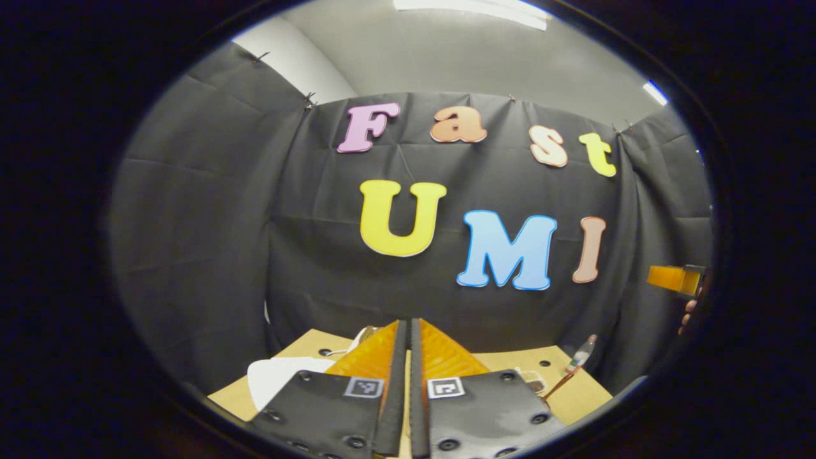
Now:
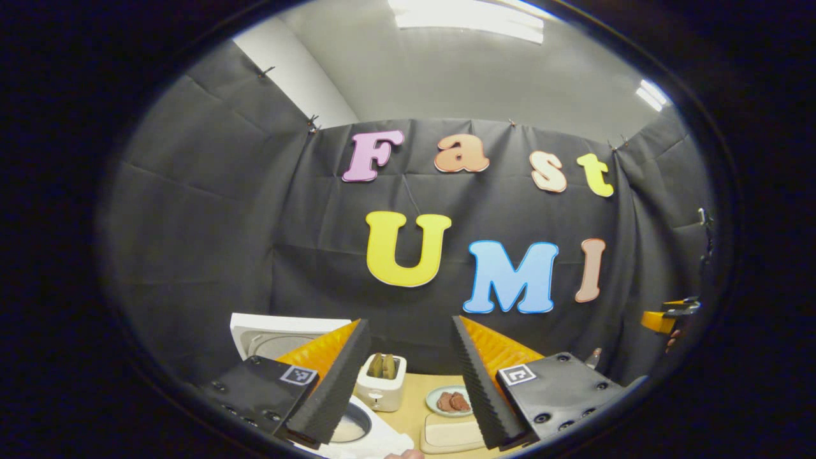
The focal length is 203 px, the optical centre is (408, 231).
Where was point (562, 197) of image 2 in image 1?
[562, 172]
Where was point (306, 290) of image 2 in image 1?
[301, 262]
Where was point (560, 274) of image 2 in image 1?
[557, 250]
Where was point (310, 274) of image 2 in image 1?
[306, 246]
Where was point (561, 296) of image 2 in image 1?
[558, 274]
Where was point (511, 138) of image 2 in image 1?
[510, 111]
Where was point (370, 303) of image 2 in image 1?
[364, 274]
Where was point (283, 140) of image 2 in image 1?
[279, 117]
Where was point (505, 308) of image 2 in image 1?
[499, 283]
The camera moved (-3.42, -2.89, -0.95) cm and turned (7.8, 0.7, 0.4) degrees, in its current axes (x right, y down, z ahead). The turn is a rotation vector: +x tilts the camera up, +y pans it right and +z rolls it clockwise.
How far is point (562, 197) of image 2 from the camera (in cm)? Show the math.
Match in image 1: (562, 172)
Lens distortion: too large to triangulate
Estimated depth ≈ 71.4 cm
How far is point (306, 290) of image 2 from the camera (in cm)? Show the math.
Match in image 1: (301, 262)
Lens distortion: too large to triangulate
Estimated depth ≈ 82.0 cm
